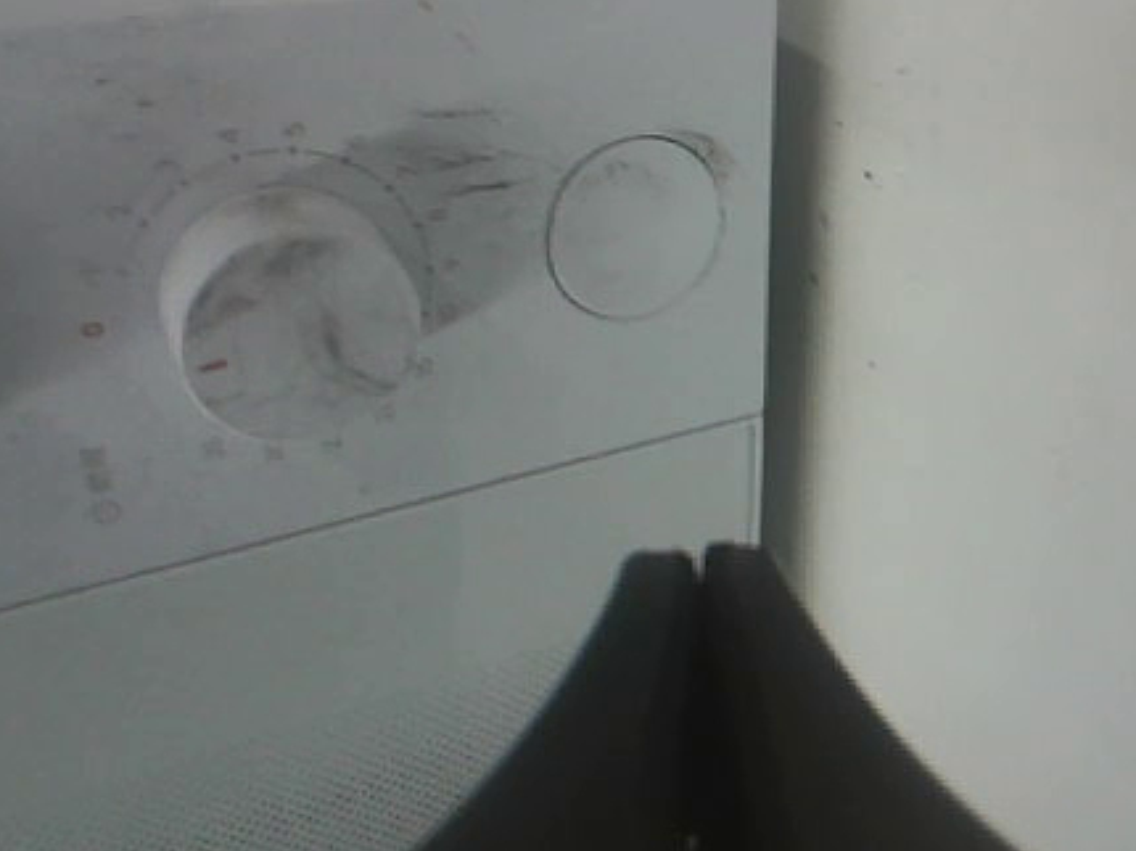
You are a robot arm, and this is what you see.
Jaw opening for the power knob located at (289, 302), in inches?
about 1.4 inches
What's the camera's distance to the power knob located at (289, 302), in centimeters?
about 19.9 centimeters
